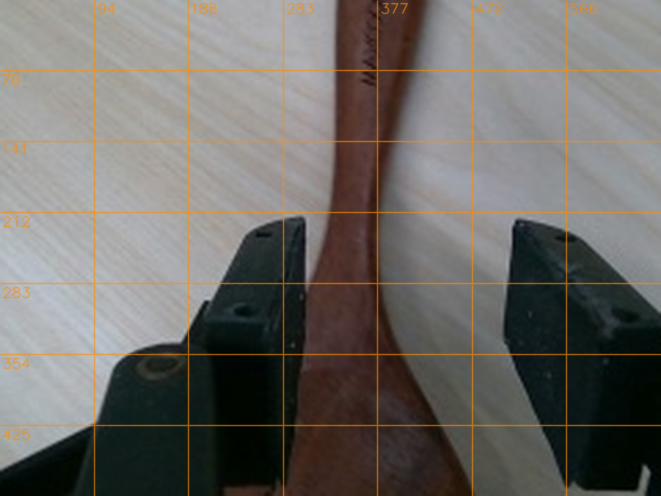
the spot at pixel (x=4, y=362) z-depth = 15.9 cm
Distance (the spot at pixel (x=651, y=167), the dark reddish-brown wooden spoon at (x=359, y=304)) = 7.9 cm
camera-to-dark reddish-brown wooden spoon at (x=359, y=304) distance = 14.1 cm
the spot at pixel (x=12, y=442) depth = 15.5 cm
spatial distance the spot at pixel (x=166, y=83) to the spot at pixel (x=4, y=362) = 8.5 cm
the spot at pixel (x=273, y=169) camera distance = 15.6 cm
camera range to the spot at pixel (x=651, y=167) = 14.4 cm
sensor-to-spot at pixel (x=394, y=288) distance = 14.8 cm
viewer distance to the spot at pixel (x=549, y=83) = 15.0 cm
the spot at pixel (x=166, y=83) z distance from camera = 16.4 cm
